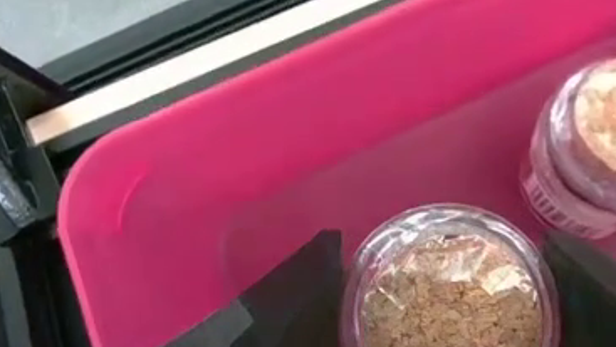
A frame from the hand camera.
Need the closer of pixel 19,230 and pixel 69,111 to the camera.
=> pixel 19,230
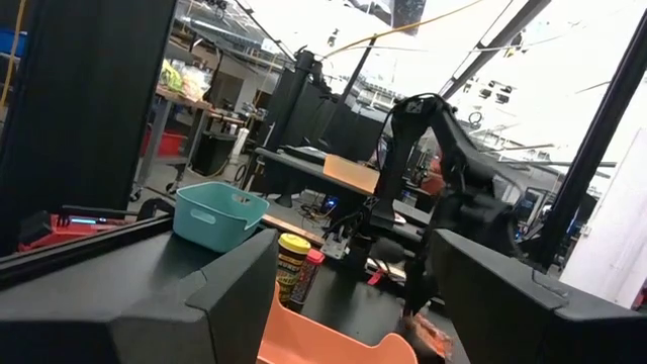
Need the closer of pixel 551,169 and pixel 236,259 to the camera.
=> pixel 236,259
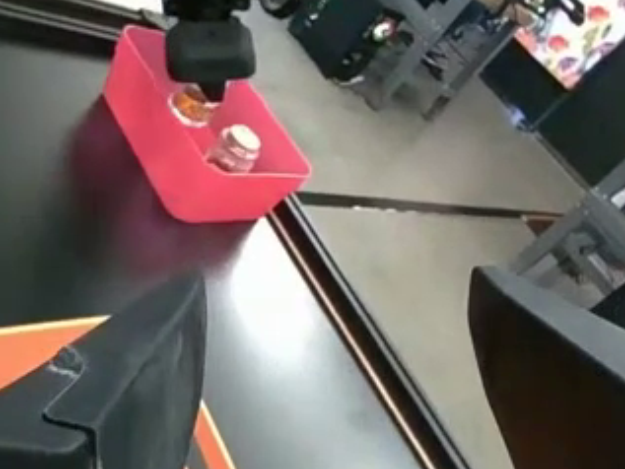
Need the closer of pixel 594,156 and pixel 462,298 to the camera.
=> pixel 462,298
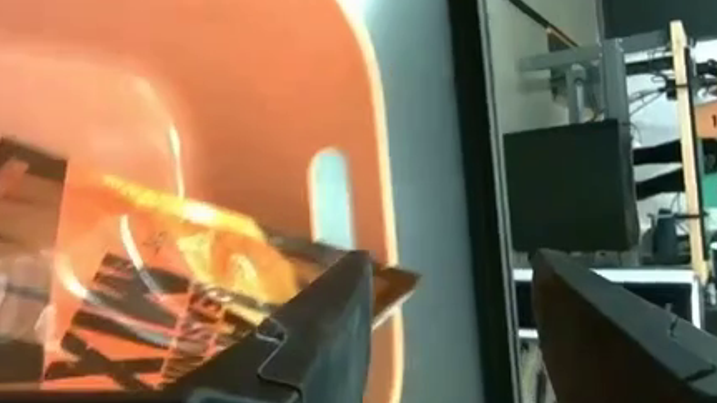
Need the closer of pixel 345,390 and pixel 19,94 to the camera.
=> pixel 345,390
